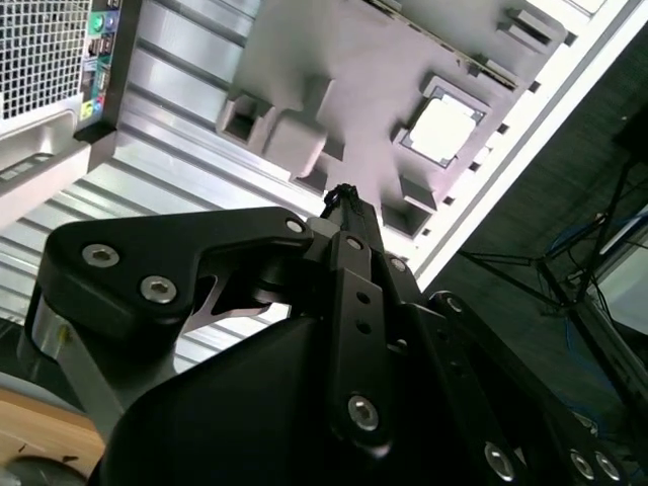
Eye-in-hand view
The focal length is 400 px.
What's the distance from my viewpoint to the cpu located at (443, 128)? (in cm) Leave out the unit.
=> 33.0
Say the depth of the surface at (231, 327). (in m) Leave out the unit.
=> 0.500
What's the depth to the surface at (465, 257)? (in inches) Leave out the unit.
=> 54.1
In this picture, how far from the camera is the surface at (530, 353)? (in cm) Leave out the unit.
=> 160.7
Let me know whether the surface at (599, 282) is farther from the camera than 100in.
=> No.
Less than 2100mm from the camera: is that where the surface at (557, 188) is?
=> Yes.
